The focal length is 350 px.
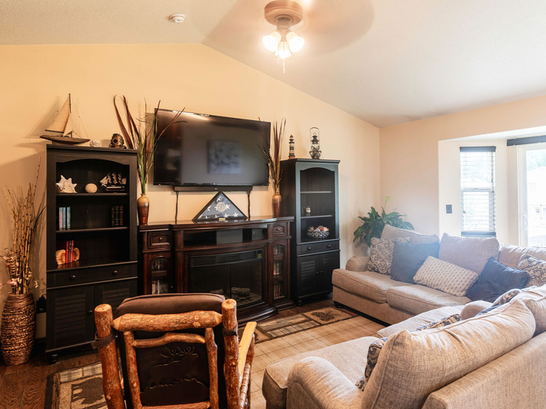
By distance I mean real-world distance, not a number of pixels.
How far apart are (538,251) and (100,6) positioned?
4080 mm

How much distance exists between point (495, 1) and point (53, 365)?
4415 millimetres

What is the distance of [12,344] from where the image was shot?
3121 millimetres

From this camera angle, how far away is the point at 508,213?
443 centimetres

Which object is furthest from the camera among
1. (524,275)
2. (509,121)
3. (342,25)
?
(509,121)

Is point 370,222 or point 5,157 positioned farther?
point 370,222

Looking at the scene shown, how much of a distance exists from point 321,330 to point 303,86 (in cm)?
301

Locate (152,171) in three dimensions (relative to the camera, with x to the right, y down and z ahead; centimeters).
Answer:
(-124, -36, 386)

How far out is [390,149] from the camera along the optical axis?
518 centimetres

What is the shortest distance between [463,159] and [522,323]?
3789 mm

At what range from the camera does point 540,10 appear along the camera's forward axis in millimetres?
2307

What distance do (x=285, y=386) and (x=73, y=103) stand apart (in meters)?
3.21

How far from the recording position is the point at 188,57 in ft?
13.2

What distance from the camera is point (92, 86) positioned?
3.59 meters

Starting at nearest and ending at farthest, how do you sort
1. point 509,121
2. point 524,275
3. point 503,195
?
1. point 524,275
2. point 509,121
3. point 503,195

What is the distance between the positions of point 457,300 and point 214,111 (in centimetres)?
322

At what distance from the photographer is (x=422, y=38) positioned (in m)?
2.95

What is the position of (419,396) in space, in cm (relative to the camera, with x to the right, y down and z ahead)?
(47, 60, 110)

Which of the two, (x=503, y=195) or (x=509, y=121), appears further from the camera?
(x=503, y=195)

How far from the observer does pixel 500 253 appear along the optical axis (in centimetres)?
304

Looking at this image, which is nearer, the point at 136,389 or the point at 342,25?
the point at 136,389

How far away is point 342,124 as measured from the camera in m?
5.06

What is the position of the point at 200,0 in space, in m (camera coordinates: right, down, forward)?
(-0.59, -1.72, 2.98)
